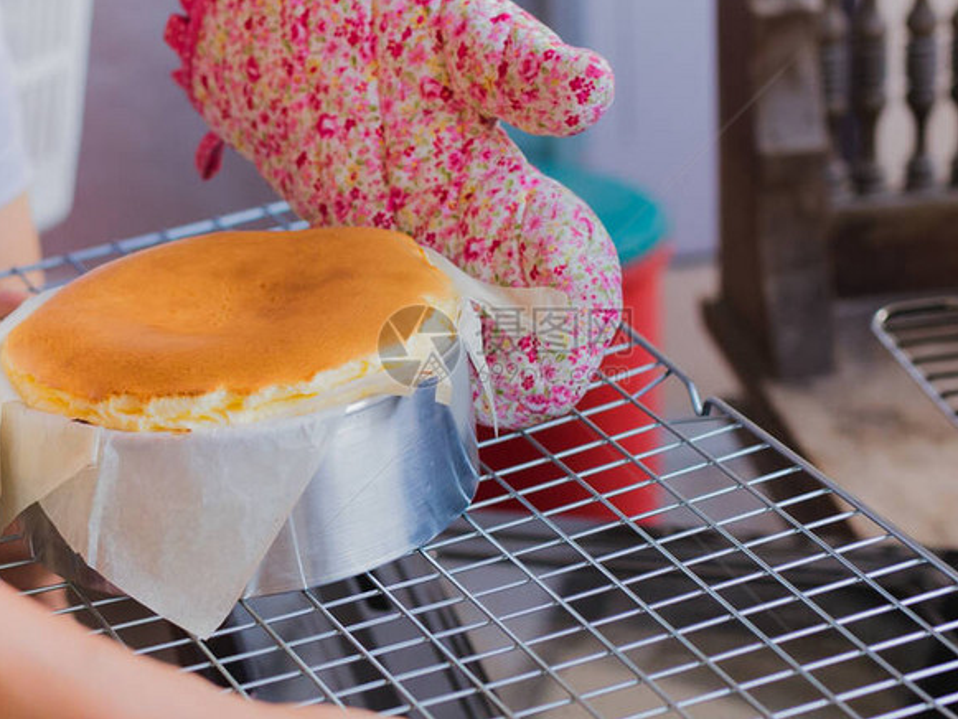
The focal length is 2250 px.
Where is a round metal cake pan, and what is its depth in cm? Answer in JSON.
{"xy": [347, 493], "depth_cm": 87.5}
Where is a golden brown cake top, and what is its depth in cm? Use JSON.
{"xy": [220, 317], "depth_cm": 93.2}
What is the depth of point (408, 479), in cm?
89.3
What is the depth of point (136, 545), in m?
0.866
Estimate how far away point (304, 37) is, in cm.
98.8
